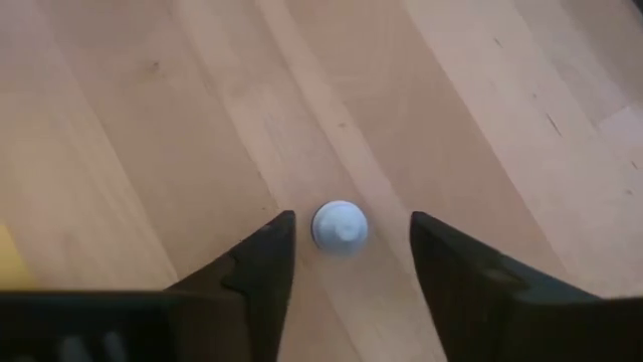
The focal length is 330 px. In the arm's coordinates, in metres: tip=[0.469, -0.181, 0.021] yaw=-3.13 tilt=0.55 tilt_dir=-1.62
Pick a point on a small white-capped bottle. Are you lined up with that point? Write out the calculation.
Small white-capped bottle: at (339, 226)
Going straight down, the gripper lands at: (347, 237)
Gap right in the image ≈ -0.003 m
Gap up in the image ≈ 0.004 m
Image right, in the arm's axes = (cos(yaw), sin(yaw)) = (cos(-3.13), sin(-3.13)) = (-1.000, -0.012)
Image up, in the arm's axes = (-sin(yaw), cos(yaw)) = (0.012, -1.000)
Move = gap right · image right + gap up · image up = -0.003 · (-1.000, -0.012) + 0.004 · (0.012, -1.000) = (0.003, -0.004) m
Goal = tip + move = (0.469, -0.181) + (0.003, -0.004) = (0.472, -0.185) m
Length of the move = √(0.003² + (-0.004)²) = 0.005 m
Lined up (within 0.02 m)? 0.005 < 0.02, so yes
